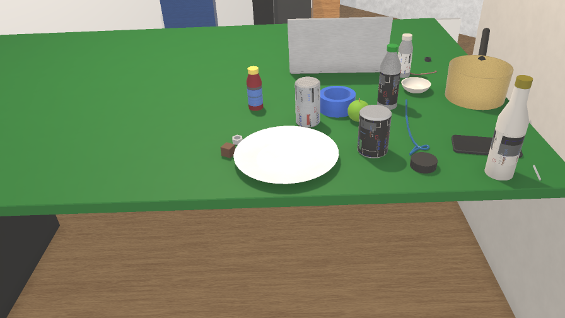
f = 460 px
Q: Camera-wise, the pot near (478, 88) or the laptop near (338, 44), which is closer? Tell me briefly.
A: The pot is in front.
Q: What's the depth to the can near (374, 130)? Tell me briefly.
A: Depth: 3.5 feet.
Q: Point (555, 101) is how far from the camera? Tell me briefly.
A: The depth is 4.7 feet.
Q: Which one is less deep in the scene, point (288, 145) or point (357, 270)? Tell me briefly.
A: That would be point (288, 145).
